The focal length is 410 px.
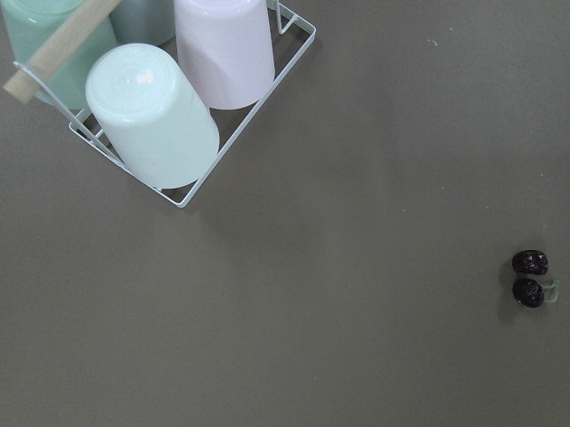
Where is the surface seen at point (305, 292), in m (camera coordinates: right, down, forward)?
(0.018, 0.071, 0.385)

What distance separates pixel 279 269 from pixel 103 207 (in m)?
0.174

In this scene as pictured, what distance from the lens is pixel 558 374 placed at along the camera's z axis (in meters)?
0.385

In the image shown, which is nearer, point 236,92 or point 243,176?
point 236,92

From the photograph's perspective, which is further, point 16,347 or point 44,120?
point 44,120

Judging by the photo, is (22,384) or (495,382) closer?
(22,384)

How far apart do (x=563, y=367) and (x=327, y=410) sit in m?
0.226

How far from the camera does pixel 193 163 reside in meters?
0.295

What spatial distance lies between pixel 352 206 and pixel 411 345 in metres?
0.140

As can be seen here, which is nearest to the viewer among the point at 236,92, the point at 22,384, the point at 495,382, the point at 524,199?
the point at 236,92

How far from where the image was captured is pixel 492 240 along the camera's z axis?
404mm

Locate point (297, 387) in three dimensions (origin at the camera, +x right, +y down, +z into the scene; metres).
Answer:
(0.011, 0.153, 0.369)

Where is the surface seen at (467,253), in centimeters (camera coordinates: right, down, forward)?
(17.5, 3.7, 40.0)

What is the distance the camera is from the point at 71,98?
0.299 meters

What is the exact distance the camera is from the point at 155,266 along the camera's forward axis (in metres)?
0.381

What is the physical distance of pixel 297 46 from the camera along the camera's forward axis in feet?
1.410

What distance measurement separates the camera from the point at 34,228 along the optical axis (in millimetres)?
380

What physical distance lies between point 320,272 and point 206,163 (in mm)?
153

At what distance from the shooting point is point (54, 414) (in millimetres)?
354

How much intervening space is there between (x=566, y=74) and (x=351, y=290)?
1.089 ft

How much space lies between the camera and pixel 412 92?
0.428m

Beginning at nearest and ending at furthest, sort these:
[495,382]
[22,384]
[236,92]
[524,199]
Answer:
[236,92] < [22,384] < [495,382] < [524,199]

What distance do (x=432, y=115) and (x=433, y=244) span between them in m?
0.133
